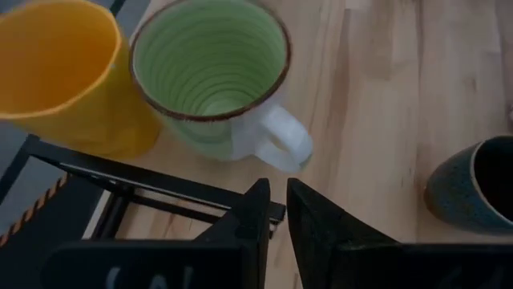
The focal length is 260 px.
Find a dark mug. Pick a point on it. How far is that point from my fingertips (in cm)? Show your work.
Where the fingertips would meet: pixel (282, 192), depth ~ 11.0 cm
Dark mug: pixel (469, 189), depth ~ 26.0 cm
Ahead = object depth - fingertip depth = 26.0 - 11.0 = 15.0 cm
Right of the fingertips ~ 20.3 cm
Down from the fingertips ~ 2.3 cm
Straight-line distance = sqrt(ahead**2 + right**2 + down**2) = sqrt(15.0**2 + 20.3**2 + 2.3**2) = 25.3 cm
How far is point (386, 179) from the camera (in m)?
0.368
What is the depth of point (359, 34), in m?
0.467
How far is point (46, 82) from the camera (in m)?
0.181
